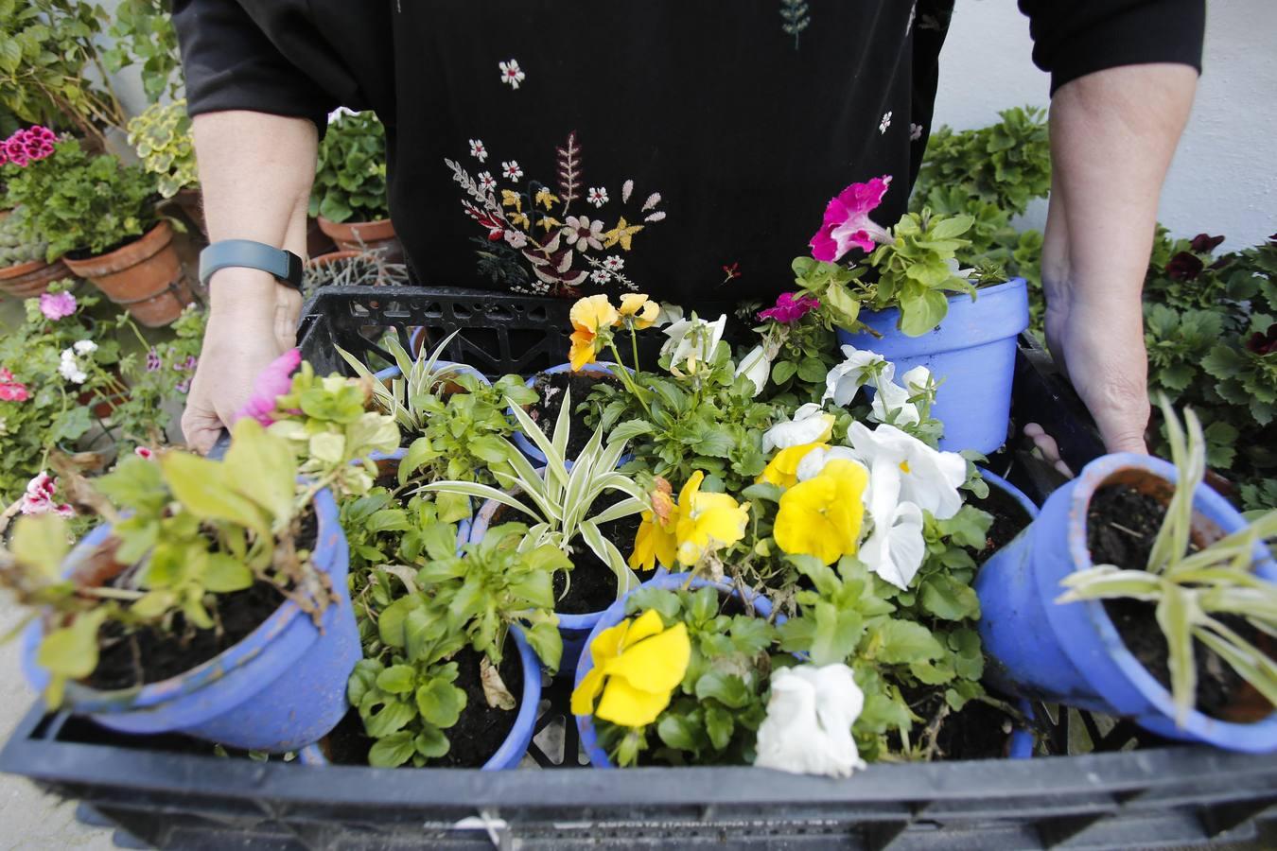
Tell me how wide the blue plastic flower pot at 245,674 is. In m, please. Answer: 0.116 meters.
Can you estimate how long the wristwatch is, in m? Answer: 0.062 meters.
Looking at the terracotta pot at 141,277, how wide is it, in m? Answer: 0.191 meters.
For the terracotta pot at 141,277 and the blue plastic flower pot at 245,674, which is farther from the camera? Answer: The terracotta pot.
depth from camera for the seedling in pot at 447,631
In m, please. Answer: 0.404 meters.
